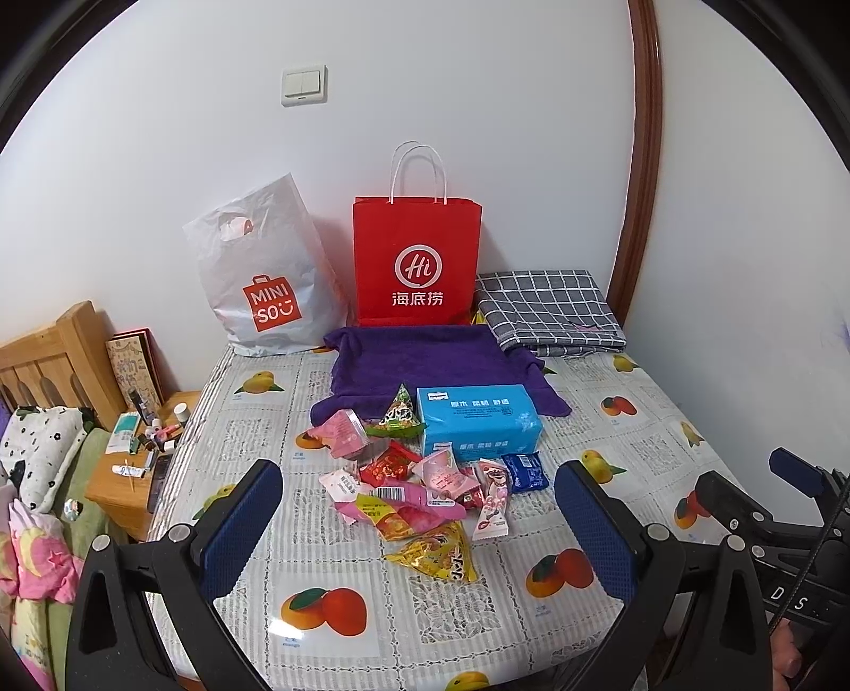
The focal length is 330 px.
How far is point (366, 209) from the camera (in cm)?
49.5
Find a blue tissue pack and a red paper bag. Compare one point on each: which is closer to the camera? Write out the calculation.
Blue tissue pack: at (482, 421), depth ≈ 39.3 cm
Red paper bag: at (414, 245), depth ≈ 54.7 cm
Comparison: 39.3 < 54.7
Answer: blue tissue pack
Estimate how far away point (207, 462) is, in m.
0.371
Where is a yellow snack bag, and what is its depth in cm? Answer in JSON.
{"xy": [441, 553], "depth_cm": 27.5}
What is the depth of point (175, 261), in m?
0.562
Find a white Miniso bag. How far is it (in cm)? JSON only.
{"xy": [270, 284], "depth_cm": 50.5}
